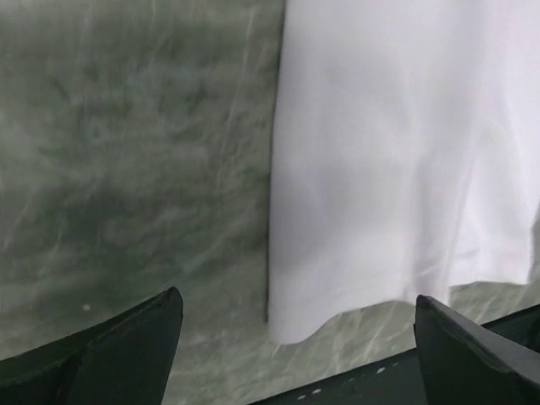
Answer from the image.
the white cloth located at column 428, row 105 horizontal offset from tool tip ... right by 6cm
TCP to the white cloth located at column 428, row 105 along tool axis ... 10cm
